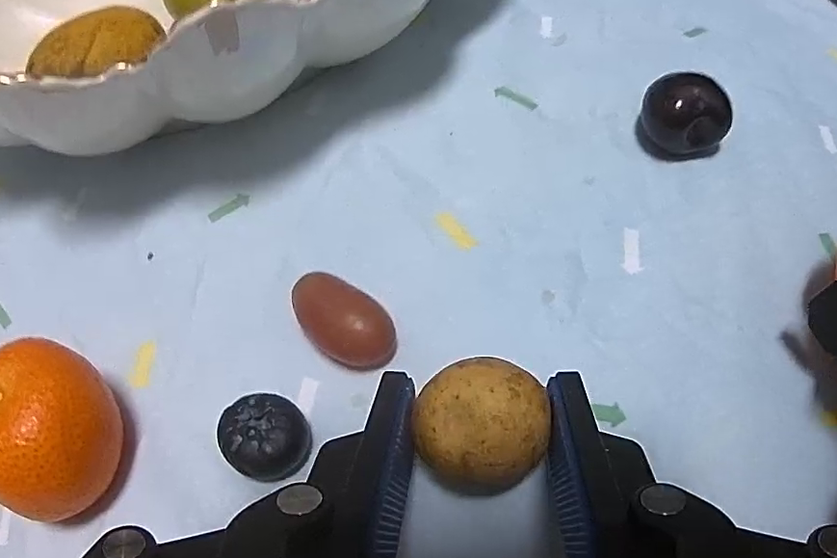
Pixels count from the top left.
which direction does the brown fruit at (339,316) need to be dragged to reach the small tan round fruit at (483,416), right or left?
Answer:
right
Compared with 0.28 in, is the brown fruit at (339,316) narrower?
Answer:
No.
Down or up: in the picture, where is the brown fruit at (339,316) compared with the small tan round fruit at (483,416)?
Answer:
up
